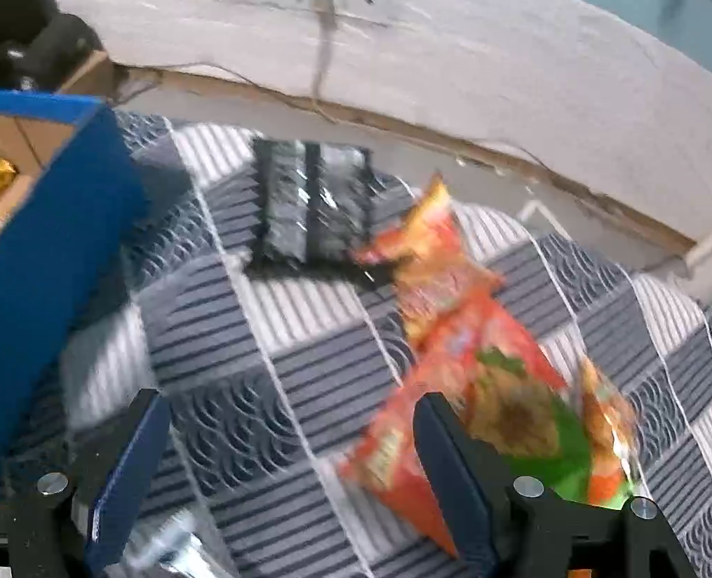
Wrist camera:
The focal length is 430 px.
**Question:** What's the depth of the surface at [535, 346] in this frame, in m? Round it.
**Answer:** About 0.27 m

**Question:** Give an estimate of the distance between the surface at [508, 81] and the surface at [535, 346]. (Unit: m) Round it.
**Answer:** About 0.60 m

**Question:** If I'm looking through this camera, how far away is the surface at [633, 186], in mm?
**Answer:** About 759 mm

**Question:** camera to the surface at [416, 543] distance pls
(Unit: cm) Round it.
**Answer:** About 24 cm

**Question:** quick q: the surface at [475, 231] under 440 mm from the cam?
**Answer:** Yes

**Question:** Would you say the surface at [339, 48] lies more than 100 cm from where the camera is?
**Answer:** No

